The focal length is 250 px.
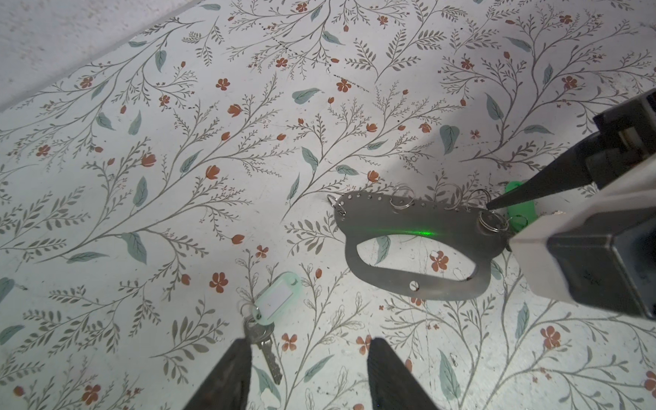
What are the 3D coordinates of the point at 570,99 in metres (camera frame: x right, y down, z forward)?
(0.254, -0.103, 0.287)

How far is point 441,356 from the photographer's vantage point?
20.5 centimetres

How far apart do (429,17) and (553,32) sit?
14.0cm

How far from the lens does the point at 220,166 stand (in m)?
0.256

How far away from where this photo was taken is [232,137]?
0.268 metres

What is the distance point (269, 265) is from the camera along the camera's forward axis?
0.225 metres

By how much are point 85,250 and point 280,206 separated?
0.193 m

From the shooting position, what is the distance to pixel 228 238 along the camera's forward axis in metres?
0.232

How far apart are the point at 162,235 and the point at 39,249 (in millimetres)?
125

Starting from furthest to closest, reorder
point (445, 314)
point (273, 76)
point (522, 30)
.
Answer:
point (522, 30)
point (273, 76)
point (445, 314)

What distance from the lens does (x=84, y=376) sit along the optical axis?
0.631 feet

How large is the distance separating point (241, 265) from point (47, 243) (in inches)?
7.80

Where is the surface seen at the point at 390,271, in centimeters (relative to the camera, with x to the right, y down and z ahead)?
(5.4, 5.5, 22.6)

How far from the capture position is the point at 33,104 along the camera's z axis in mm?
280

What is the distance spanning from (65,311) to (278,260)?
197 millimetres

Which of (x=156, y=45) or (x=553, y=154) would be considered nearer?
(x=553, y=154)

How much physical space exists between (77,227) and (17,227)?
67 millimetres

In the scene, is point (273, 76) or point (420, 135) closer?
point (420, 135)

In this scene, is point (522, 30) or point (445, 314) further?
point (522, 30)

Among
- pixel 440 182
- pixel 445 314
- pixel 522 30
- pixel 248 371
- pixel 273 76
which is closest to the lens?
pixel 248 371

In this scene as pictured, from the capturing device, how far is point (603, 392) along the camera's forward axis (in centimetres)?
20.2

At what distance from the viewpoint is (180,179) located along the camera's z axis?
0.251m

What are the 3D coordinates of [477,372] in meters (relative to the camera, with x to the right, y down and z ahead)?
(0.115, 0.121, 0.203)
